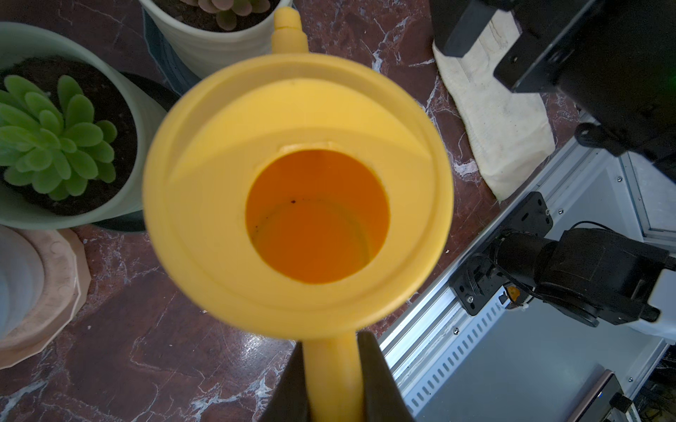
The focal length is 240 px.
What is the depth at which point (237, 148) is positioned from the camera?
63mm

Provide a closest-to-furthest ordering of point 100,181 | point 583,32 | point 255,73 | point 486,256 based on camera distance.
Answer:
point 255,73, point 583,32, point 100,181, point 486,256

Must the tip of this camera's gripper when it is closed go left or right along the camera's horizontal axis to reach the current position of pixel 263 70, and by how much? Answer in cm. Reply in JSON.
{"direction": "left", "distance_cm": 2.0}

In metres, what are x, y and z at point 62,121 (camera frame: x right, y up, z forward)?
(-0.156, 0.047, 0.134)

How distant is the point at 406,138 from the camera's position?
7.0cm

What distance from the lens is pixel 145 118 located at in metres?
0.14

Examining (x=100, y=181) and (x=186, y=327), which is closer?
(x=100, y=181)

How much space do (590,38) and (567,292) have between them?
0.830ft

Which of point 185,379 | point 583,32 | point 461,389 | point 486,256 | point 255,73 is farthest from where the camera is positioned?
point 461,389

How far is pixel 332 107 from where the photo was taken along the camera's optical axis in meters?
0.07

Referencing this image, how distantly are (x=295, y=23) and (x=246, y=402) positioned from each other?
0.34 m

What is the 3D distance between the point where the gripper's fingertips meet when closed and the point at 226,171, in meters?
0.07

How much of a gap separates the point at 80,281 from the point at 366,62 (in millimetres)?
348

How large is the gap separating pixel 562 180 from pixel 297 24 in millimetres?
494

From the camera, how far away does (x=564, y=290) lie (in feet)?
0.82

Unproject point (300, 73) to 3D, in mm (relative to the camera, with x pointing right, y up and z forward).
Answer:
(-10, 35, 66)

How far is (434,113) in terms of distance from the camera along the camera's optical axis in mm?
310

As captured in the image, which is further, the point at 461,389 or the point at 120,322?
the point at 461,389

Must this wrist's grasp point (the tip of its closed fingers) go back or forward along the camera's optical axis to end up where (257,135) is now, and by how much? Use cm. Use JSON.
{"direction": "back", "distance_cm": 3.1}

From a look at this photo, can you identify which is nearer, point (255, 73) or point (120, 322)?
point (255, 73)

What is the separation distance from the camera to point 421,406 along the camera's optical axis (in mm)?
350

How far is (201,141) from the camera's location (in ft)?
0.20

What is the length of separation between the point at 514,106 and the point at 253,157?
0.41 meters

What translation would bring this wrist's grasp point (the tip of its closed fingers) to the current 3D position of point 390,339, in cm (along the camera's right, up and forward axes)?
(7.5, -11.5, 22.9)

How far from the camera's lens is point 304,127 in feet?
0.22

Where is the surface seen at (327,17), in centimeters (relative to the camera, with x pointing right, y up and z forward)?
(-1.0, 19.7, 25.8)

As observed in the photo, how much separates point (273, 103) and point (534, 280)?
0.37m
